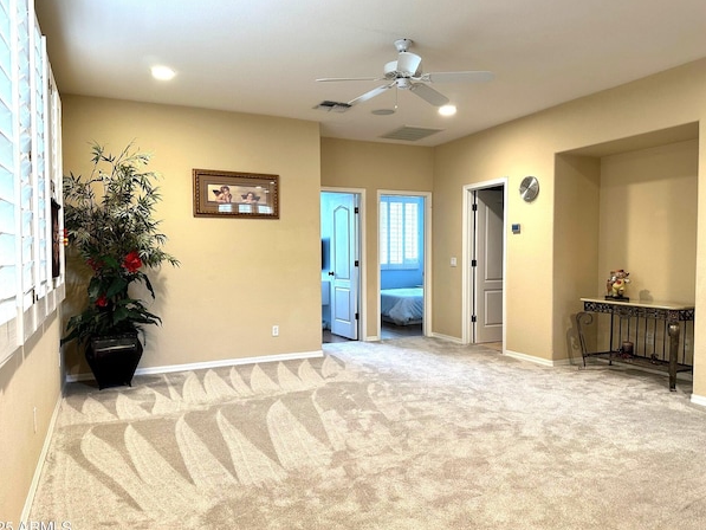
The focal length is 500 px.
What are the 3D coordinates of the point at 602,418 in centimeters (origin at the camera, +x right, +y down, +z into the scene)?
(181, 111, 363)

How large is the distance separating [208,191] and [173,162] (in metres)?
0.44

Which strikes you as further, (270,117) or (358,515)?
(270,117)

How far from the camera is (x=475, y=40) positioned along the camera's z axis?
3.60 m

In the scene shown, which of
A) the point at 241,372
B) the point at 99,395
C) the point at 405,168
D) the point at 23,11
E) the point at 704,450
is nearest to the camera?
the point at 23,11

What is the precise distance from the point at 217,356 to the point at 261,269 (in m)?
1.04

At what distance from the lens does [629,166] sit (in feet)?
17.2

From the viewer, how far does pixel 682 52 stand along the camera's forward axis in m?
3.82

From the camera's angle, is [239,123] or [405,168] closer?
[239,123]

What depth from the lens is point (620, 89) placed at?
180 inches

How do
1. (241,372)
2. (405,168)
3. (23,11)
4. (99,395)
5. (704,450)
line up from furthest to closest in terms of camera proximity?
(405,168) → (241,372) → (99,395) → (704,450) → (23,11)

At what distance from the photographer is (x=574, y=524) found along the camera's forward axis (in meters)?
2.22

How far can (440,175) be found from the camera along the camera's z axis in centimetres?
713

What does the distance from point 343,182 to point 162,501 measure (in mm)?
4915

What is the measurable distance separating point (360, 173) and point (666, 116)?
143 inches

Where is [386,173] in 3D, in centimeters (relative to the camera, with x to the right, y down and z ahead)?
(46, -127, 700)

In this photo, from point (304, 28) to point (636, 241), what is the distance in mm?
3945

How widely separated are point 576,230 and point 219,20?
4.10m

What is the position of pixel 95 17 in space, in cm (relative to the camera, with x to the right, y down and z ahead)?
(-165, -159, 326)

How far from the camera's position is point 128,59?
3949 millimetres

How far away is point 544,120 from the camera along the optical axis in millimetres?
5375

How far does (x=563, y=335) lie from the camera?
212 inches

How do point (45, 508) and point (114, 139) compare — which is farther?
point (114, 139)
